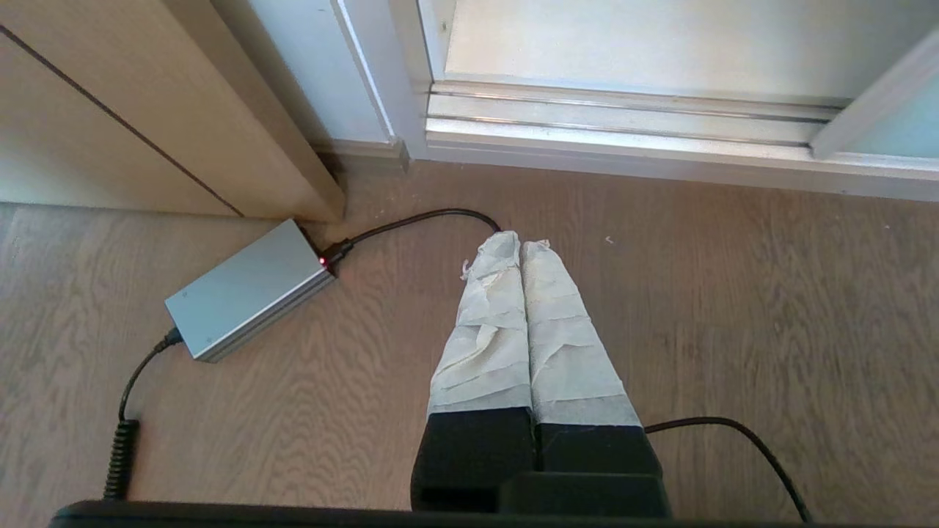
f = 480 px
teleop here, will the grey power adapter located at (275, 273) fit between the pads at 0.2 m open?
Yes
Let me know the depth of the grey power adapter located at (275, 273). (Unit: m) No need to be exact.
Around 0.67 m.
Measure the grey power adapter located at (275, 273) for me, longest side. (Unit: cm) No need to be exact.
Looks like 21 cm.
